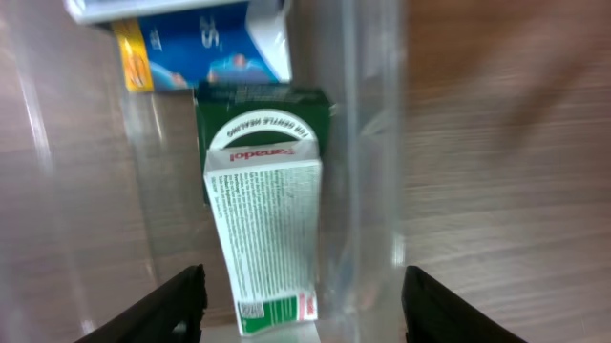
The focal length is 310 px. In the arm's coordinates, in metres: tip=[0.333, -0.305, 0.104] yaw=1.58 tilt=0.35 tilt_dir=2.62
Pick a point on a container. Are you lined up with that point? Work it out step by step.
Container: at (107, 222)
Where the gripper would land: (283, 226)
Gap right in the picture ≈ -0.101 m
Gap up in the picture ≈ -0.012 m
Picture right, in the arm's axes = (cos(yaw), sin(yaw)) = (cos(1.58), sin(1.58)) = (-0.009, 1.000)
Picture up, in the arm's axes = (-sin(yaw), cos(yaw)) = (-1.000, -0.009)
Move = gap right × picture right + gap up × picture up = -0.101 × (-0.009, 1.000) + (-0.012) × (-1.000, -0.009) = (0.013, -0.101) m
Target = tip + move = (0.333, -0.305) + (0.013, -0.101) = (0.346, -0.406) m
Length of the move = √(0.013² + (-0.101)²) = 0.102 m
Lined up (within 0.02 m)? 0.102 ≥ 0.02, so no
